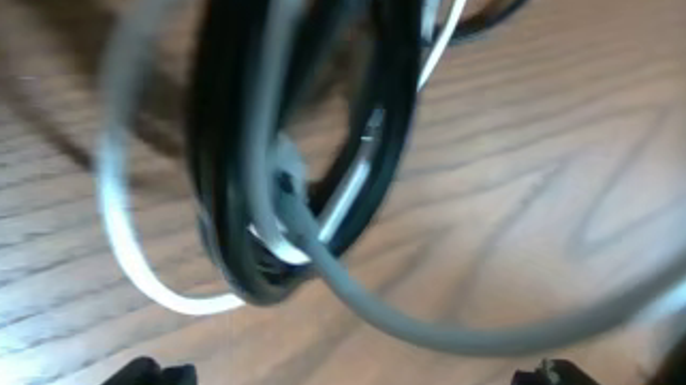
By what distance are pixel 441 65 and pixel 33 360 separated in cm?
14.0

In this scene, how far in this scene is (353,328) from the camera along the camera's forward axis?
21.7cm

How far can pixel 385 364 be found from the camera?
23.4cm

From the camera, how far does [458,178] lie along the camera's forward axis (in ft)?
0.784

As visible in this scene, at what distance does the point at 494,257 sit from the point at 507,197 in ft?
0.078

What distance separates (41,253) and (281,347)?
0.077 metres

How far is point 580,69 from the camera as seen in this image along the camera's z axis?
284 mm

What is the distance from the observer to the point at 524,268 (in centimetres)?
28.9

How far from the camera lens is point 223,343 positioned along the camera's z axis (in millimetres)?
180

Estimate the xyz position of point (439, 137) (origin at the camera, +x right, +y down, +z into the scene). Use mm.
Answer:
(31, -18, 225)

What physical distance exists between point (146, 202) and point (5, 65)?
0.042 metres

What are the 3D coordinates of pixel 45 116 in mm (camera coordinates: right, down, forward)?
(-57, -15, 133)

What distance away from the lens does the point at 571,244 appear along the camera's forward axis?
317mm

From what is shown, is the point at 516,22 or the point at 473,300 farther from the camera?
the point at 473,300

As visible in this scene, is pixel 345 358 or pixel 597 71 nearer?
pixel 345 358

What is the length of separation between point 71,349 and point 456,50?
14.1 centimetres

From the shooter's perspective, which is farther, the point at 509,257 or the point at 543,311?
the point at 543,311

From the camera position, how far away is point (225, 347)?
0.595ft

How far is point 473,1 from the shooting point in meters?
0.220

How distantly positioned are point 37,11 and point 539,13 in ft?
0.594

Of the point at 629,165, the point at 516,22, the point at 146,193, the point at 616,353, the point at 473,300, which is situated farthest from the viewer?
the point at 616,353

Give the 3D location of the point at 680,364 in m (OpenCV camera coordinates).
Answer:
(0.234, 0.119, 0.481)

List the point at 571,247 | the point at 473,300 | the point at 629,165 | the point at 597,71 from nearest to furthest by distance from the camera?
the point at 473,300, the point at 597,71, the point at 571,247, the point at 629,165
